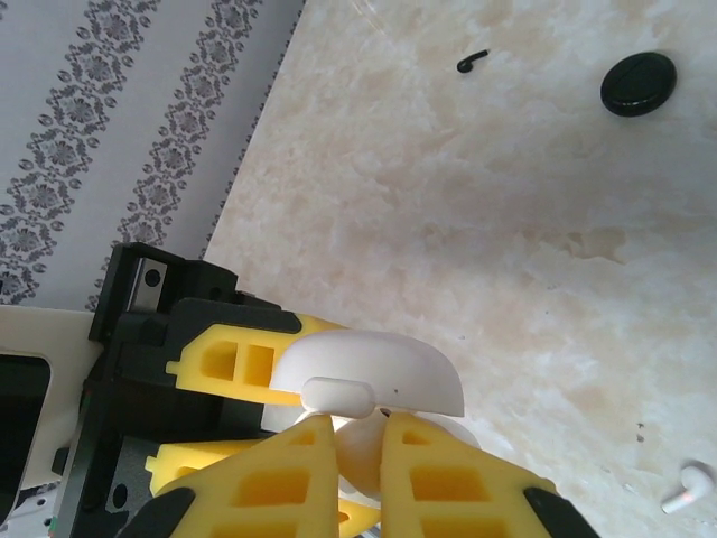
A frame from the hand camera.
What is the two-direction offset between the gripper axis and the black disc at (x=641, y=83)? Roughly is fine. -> right: 21 centimeters, up: 6 centimeters
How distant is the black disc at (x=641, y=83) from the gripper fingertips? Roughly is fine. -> approx. 36 centimeters
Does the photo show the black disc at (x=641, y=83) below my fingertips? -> no
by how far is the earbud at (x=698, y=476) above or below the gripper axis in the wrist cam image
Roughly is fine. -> down: 15 centimeters
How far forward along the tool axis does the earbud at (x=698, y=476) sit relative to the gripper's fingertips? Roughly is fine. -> approx. 11 centimeters
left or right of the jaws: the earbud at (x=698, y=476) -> right
